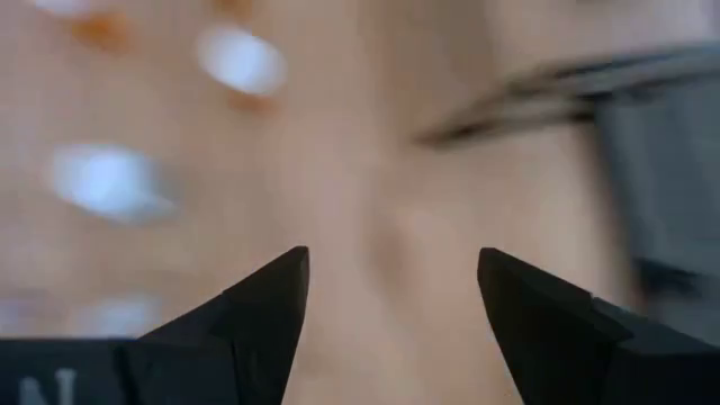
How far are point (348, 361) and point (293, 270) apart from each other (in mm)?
280

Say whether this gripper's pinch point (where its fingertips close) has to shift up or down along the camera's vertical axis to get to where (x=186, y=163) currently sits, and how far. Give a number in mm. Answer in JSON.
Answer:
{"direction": "up", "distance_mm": 53}

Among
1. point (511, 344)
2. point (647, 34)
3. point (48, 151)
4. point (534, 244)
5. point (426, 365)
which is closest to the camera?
point (511, 344)

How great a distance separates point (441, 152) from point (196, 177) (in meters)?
0.237

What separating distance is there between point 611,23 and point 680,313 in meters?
0.354

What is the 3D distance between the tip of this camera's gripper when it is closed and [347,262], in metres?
0.241

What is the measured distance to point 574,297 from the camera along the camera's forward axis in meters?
0.076

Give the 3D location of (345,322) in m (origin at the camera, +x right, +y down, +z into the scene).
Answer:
(-0.012, 0.112, 0.343)

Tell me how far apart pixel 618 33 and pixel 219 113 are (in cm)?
47.6

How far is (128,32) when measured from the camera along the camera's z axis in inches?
12.24

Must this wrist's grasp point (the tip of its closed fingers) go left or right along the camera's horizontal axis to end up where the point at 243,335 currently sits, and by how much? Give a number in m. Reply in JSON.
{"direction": "left", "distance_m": 0.031}

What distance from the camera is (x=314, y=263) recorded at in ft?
1.111

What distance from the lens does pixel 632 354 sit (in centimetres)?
5.6

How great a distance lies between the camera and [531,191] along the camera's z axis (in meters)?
0.401

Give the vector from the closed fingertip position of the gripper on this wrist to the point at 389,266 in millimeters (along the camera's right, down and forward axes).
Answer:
(19, 43, 248)

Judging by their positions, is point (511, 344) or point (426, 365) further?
point (426, 365)

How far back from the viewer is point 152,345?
0.132 ft

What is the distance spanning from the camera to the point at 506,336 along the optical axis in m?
0.091

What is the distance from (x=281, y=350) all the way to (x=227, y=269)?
0.251 meters

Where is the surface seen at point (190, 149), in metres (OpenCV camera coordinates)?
(-0.147, -0.047, 0.318)

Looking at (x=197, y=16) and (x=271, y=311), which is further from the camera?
(x=197, y=16)

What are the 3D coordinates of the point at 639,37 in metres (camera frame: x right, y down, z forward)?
(0.351, -0.207, 0.452)

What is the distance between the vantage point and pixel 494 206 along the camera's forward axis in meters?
0.389

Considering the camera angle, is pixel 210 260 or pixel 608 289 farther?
pixel 608 289

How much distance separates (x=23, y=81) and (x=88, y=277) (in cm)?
16.5

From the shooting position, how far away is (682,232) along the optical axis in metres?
0.428

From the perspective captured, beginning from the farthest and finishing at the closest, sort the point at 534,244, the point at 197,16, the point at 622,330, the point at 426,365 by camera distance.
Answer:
1. the point at 534,244
2. the point at 426,365
3. the point at 197,16
4. the point at 622,330
